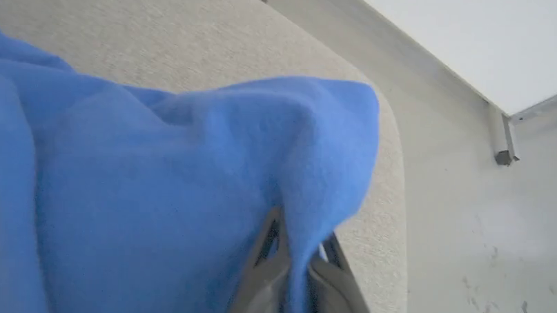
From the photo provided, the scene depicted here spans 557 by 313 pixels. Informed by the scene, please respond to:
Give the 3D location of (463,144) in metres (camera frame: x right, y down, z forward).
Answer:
(0.670, -0.043, 1.225)

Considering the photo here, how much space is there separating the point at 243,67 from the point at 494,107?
1.412 m

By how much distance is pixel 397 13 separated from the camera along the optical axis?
104.0 cm

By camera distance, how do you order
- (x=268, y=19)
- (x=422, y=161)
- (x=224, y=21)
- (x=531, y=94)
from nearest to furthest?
(x=224, y=21)
(x=268, y=19)
(x=422, y=161)
(x=531, y=94)

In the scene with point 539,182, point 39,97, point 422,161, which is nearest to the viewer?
point 39,97

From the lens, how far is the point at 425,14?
3.378 feet

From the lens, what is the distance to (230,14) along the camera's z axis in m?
0.306

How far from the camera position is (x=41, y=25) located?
8.18 inches

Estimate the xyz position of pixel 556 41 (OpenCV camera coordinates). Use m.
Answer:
(0.846, -0.352, 1.030)

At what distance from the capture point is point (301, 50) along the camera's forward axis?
346 mm

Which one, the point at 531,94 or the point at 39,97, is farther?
the point at 531,94

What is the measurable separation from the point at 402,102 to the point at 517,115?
55.3 cm

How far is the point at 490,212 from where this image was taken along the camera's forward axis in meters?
1.125

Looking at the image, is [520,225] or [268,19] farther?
[520,225]

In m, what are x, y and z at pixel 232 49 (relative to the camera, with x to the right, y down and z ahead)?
(-0.036, -0.087, 0.288)

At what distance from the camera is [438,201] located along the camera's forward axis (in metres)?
1.010

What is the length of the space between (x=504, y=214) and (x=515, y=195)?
0.514 feet

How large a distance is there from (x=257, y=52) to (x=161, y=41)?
85 millimetres

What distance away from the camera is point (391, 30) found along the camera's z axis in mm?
1146

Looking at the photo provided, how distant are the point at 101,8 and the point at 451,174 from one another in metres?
1.141

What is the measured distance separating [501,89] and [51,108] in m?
1.433

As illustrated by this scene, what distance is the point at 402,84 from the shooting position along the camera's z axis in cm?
112.9
